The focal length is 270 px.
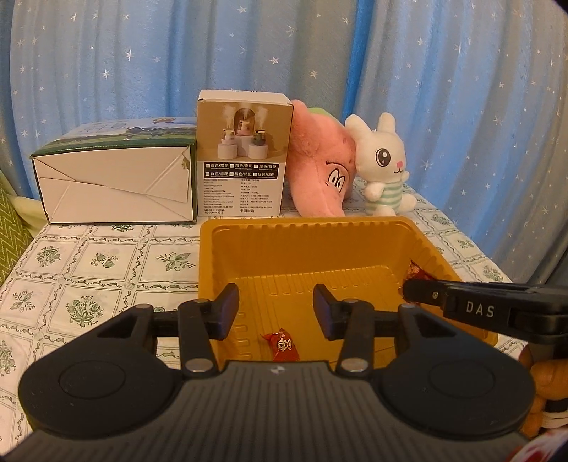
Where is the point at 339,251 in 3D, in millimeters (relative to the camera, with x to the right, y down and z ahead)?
(76, 33, 320)

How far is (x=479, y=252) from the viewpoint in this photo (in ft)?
1.307

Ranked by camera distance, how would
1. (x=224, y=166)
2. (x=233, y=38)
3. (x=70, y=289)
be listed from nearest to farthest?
1. (x=70, y=289)
2. (x=224, y=166)
3. (x=233, y=38)

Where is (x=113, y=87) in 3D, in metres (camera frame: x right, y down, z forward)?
(-0.448, -0.375, 0.552)

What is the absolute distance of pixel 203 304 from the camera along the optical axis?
0.098m

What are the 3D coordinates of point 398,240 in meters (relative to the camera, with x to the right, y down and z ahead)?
(0.162, 0.021, 0.329)

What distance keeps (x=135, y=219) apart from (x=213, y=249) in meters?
0.186

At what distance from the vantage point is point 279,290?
29.5 cm

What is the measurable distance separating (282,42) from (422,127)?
434 millimetres

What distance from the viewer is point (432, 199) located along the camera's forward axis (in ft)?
2.432

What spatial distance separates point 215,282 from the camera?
0.228 meters

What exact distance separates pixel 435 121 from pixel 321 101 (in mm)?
353

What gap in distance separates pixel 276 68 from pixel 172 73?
10.99 inches

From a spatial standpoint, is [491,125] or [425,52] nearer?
[425,52]

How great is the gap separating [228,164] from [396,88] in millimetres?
444

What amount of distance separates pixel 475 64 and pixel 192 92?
2.626 ft

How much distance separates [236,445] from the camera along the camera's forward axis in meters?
0.036

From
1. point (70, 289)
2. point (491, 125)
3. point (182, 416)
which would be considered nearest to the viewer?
point (182, 416)

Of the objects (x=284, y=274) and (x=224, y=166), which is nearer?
(x=284, y=274)

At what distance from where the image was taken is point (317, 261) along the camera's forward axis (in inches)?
12.52

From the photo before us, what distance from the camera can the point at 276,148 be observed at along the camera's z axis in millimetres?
372

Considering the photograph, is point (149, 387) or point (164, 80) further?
point (164, 80)

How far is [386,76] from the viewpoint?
50.3 centimetres
